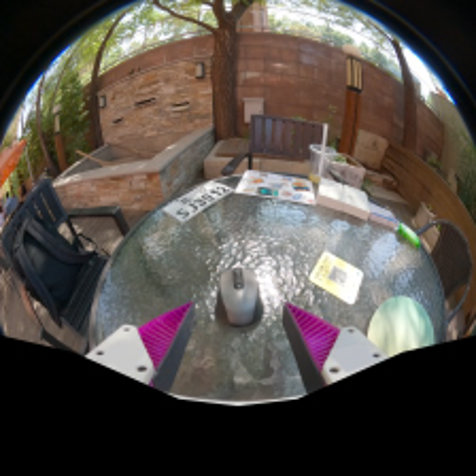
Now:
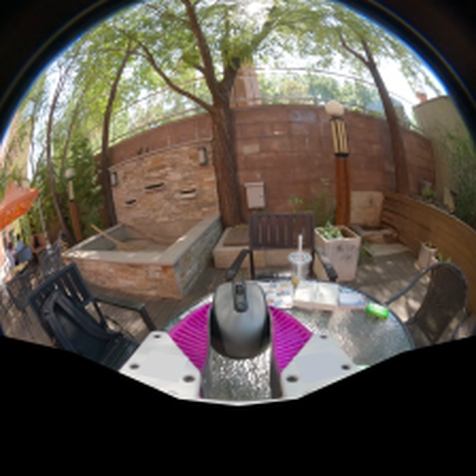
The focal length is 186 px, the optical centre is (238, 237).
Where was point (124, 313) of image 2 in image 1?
[104, 232]
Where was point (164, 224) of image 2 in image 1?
[153, 138]
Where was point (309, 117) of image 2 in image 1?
[321, 53]
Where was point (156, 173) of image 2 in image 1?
[147, 89]
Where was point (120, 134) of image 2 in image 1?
[111, 63]
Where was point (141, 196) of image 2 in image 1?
[129, 113]
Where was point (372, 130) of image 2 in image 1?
[386, 84]
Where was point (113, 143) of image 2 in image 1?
[104, 71]
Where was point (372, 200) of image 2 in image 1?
[376, 144]
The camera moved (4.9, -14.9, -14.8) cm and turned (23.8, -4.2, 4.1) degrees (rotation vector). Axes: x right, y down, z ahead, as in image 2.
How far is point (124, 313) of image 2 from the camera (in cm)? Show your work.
Same point in image 1: (104, 232)
Lens distortion: too large to triangulate
Depth ~ 160.0 cm
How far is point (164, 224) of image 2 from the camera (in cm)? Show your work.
Same point in image 1: (153, 138)
Lens distortion: too large to triangulate
Depth ~ 364.0 cm
